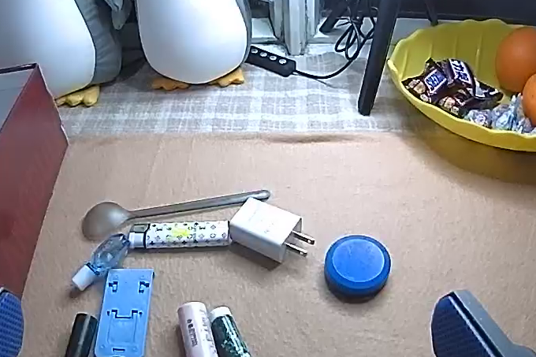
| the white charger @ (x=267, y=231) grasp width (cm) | 4.3 |
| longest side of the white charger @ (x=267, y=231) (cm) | 6.4 |
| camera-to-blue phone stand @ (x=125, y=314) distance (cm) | 34.5 |
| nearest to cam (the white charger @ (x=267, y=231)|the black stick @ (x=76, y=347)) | black stick |
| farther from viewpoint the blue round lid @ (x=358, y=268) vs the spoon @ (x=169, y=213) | spoon |
